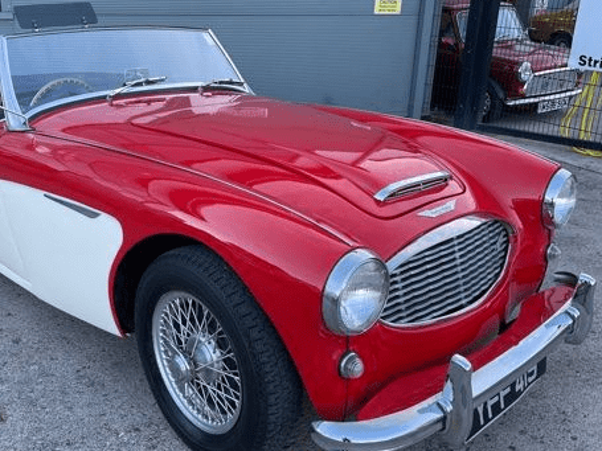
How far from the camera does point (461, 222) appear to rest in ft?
7.65

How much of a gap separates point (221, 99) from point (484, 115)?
5.17 meters

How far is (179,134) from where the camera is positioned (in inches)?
107

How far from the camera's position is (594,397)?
2925 mm

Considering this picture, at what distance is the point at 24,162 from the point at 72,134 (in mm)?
240

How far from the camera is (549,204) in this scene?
2783 mm

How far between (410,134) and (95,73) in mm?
1565

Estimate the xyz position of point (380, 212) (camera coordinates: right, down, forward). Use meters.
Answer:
(0.25, -0.04, 2.21)

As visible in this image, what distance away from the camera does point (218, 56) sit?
3.77 meters

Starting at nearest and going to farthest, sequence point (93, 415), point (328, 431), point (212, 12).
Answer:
1. point (328, 431)
2. point (93, 415)
3. point (212, 12)

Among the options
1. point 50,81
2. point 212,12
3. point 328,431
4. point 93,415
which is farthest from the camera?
point 212,12

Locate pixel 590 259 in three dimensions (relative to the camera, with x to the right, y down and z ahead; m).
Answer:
(1.80, 0.21, 4.36)

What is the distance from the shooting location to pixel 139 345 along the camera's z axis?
2533mm

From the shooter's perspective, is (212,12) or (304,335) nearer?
(304,335)

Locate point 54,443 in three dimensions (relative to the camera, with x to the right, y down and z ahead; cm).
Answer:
(-93, 82, 249)

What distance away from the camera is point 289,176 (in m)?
2.32

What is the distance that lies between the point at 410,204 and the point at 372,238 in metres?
0.28

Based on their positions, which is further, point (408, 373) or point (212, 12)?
point (212, 12)

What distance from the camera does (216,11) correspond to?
691cm

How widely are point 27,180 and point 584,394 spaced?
253cm

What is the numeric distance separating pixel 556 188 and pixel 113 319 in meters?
1.86

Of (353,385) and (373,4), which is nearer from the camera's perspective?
(353,385)

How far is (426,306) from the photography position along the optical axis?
2.20m
